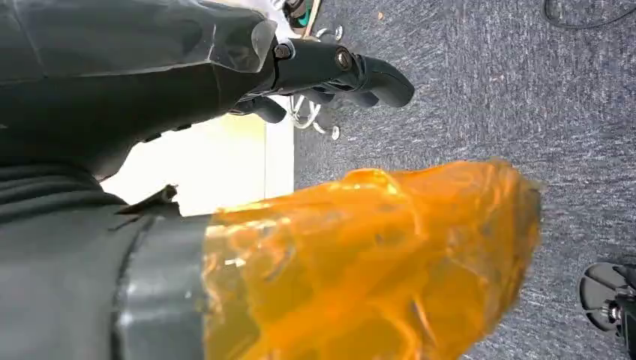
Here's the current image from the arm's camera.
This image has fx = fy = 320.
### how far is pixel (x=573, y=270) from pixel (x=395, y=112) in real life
It's about 39.3cm.

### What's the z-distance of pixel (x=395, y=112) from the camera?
Somewhere near 65.0cm.

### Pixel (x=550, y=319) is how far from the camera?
It's roughly 42.2cm from the lens.

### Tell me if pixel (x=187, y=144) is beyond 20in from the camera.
yep

